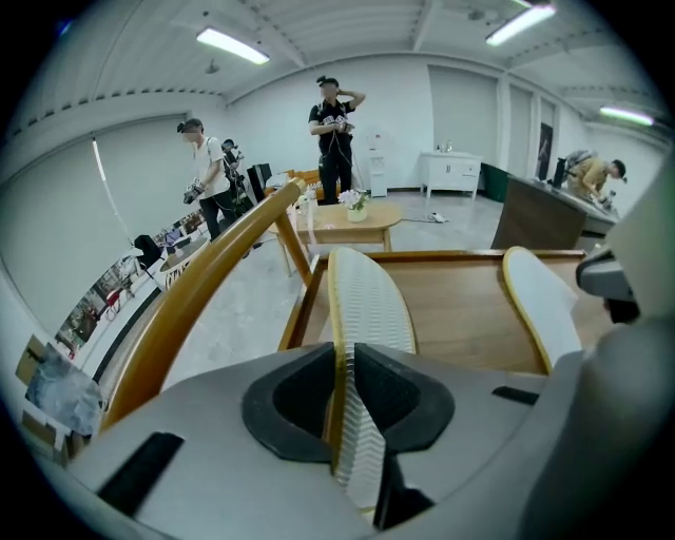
### Is pixel column 281, row 323 in excess of 20 inches from the lens?
Yes.

### Is pixel column 296, row 332 in excess of 10 inches from the lens?
No.

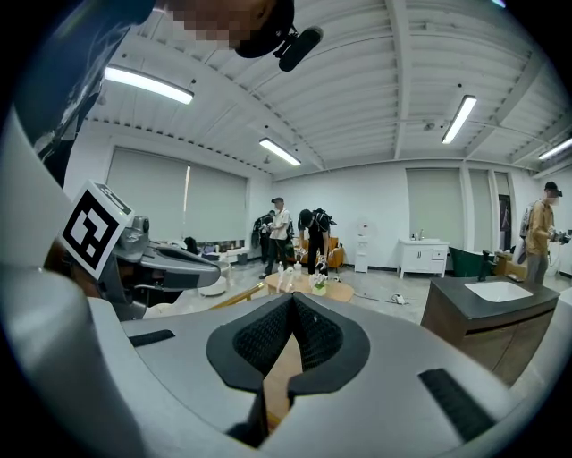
### Is pixel column 353, row 222 in excess of 80 inches from the lens?
Yes.

### Is pixel column 312, row 164 in excess of 310 inches from the lens?
No.

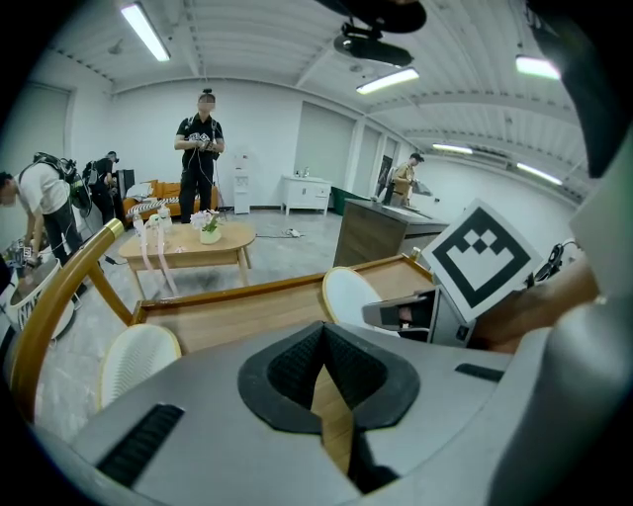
### Is pixel column 390, row 321 in excess of 3 inches from the lens?
Yes.

### Is pixel column 257, row 219 in excess of 48 inches from the lens?
Yes.

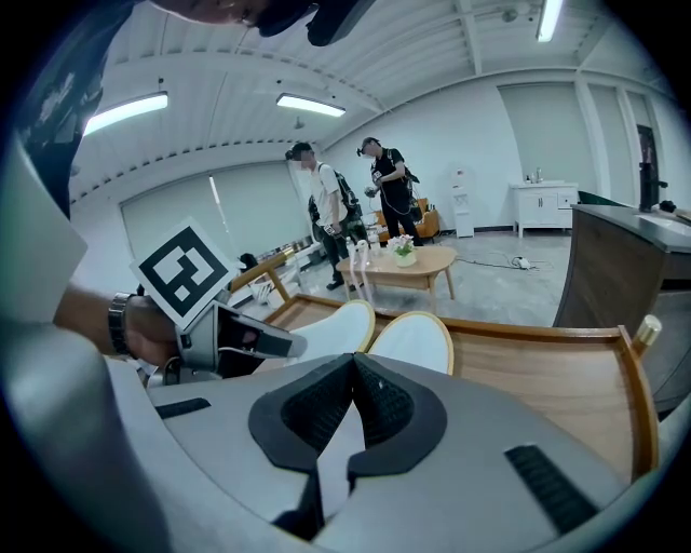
### Is pixel column 243, row 188 in excess of 50 inches from the lens?
Yes.

### Is pixel column 268, row 167 in excess of 60 inches from the lens?
Yes.

